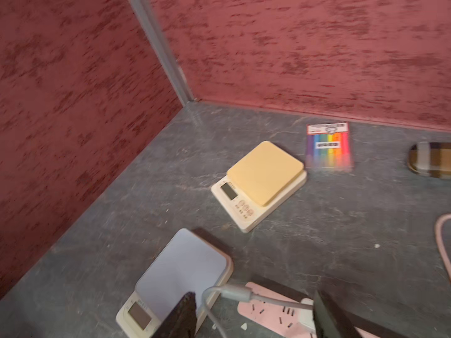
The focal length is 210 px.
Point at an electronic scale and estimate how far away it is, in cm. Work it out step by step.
Pixel: (267, 175)
Edge pixels: (226, 211), (290, 155)
Size in the image = √((290 − 226)² + (211 − 155)²) = 85 px
Real size ≈ 17.3 cm
Depth = focal length × real size ÷ size in the image = 210 × 17.3 ÷ 85 = 42.7 cm
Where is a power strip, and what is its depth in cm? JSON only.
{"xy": [278, 318], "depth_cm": 29.3}
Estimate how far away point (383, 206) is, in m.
0.38
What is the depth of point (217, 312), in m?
0.34
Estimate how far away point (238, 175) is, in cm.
45.6
